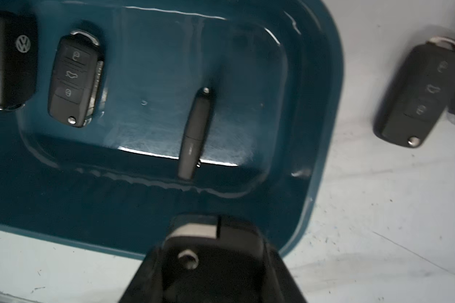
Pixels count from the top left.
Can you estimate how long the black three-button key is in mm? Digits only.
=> 61
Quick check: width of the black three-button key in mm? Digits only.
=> 34
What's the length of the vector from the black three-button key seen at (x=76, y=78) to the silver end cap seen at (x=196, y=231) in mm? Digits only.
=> 149
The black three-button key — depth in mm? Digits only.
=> 174
